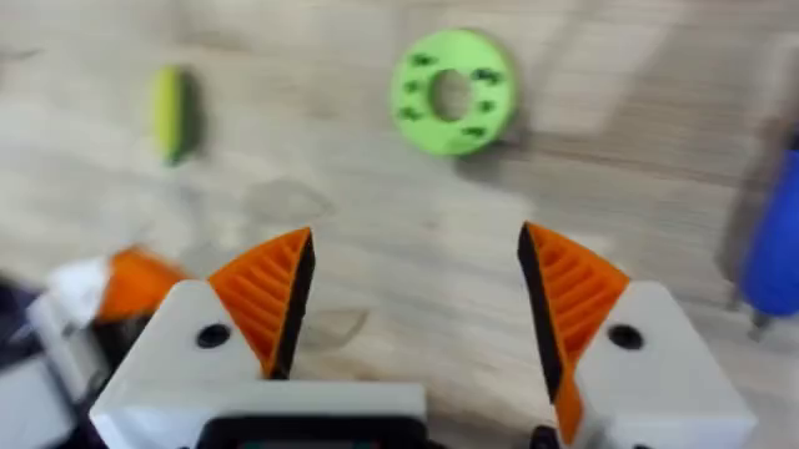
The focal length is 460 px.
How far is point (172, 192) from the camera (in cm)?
49.1
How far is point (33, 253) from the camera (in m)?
0.631
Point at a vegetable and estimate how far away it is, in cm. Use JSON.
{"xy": [170, 114], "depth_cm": 42.3}
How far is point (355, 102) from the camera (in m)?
0.377
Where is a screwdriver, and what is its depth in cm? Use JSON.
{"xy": [774, 237], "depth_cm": 26.2}
